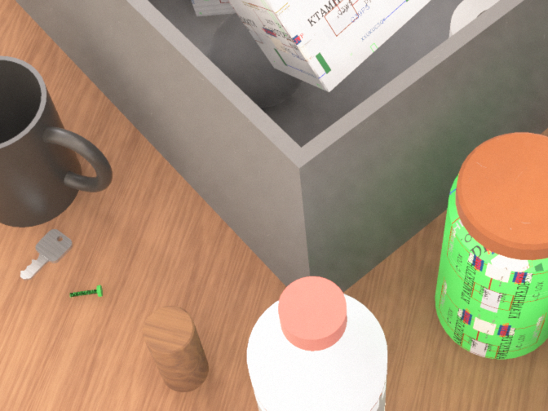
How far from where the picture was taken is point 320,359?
0.460 m

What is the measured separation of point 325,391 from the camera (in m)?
0.469

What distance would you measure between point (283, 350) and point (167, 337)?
0.385 ft

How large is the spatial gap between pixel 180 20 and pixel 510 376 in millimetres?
346

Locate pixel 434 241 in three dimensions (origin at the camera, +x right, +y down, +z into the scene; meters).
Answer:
(0.101, 0.023, 0.653)

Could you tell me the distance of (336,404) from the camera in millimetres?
474

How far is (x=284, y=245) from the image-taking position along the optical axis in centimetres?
59.0

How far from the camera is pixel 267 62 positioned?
65.9 cm

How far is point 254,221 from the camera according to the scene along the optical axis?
0.612 m

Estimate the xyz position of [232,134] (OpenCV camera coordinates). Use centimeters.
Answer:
(-2.1, -3.7, 53.9)

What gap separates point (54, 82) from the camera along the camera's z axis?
0.739 metres

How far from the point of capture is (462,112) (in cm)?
57.4

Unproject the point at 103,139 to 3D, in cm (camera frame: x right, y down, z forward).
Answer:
(-11.6, -4.5, 71.1)

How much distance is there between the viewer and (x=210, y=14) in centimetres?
67.6

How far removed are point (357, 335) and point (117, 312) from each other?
21.9 centimetres
